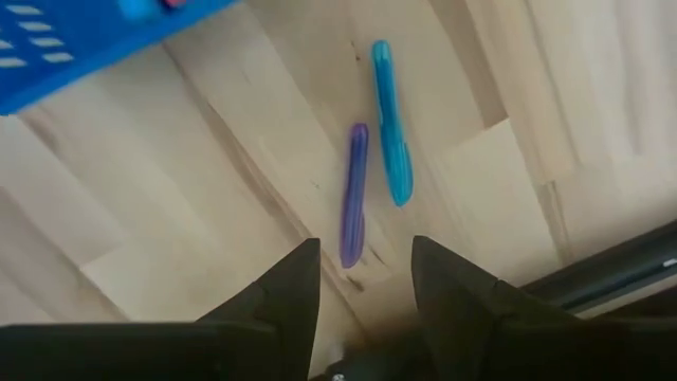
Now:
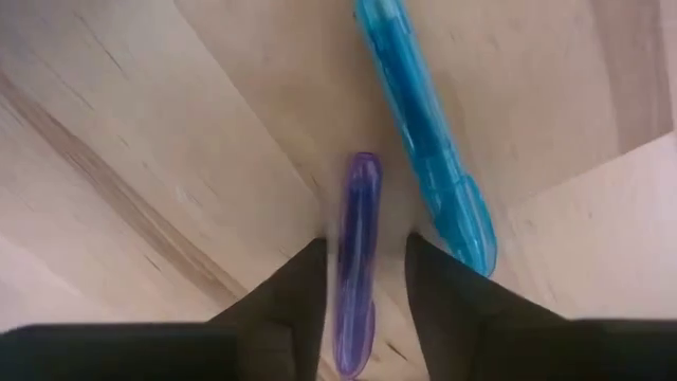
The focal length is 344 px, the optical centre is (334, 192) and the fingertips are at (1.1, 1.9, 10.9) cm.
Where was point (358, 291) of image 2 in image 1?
[355, 203]
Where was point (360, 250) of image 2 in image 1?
[358, 178]
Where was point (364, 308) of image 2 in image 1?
[358, 216]
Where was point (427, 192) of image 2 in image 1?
[385, 146]
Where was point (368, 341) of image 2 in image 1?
[359, 241]
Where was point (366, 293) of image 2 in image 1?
[359, 205]
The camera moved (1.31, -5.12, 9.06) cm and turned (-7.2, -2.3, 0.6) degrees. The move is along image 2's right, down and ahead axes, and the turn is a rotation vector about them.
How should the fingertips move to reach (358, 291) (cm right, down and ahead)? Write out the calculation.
Same point in image 1: (355, 203)
Lens distortion: small
With the camera's turn undone = (355, 203) rotated by (7.2, 2.3, -0.6) degrees = (369, 159)
Disparity in y = 159 − 291 = -132 px
Pixels from centre = 159 − 192 = -33 px
Depth = (focal length × move down − pixels from centre × move ahead) / disparity = (344 × (-5.12) − (-33) × 9.06) / (-132) = (-1761.28 − (-298.98)) / (-132) = -1462.3 / (-132) = 11.1 cm
Right of the camera = (x − centre x) × depth / focal length = (358 − 334) × 11.1 / 344 = 0.8 cm
Down from the camera = (y − centre y) × depth / focal length = (291 − 192) × 11.1 / 344 = 3.2 cm
Offset = (right, down, depth) − fingertips = (0.8, 3.2, 11.1) − (1.1, 1.9, 10.9) = (-0.3, 1.3, 0.2) cm
Between the fingers? maybe
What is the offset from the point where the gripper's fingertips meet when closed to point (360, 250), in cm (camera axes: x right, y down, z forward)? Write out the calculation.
Same point in image 1: (358, 178)
Lens distortion: small
With the camera's turn undone = (358, 178) rotated by (7.2, 2.3, -0.6) degrees = (372, 134)
Disparity in y = 134 − 250 = -116 px
Pixels from centre = 134 − 192 = -58 px
Depth = (focal length × move down − pixels from centre × move ahead) / disparity = (344 × (-5.12) − (-58) × 9.06) / (-116) = (-1761.28 − (-525.48)) / (-116) = -1235.8 / (-116) = 10.7 cm
Right of the camera = (x − centre x) × depth / focal length = (360 − 334) × 10.7 / 344 = 0.8 cm
Down from the camera = (y − centre y) × depth / focal length = (250 − 192) × 10.7 / 344 = 1.8 cm
Offset = (right, down, depth) − fingertips = (0.8, 1.8, 10.7) − (1.1, 1.9, 10.9) = (-0.3, -0.1, -0.2) cm
Between the fingers? yes
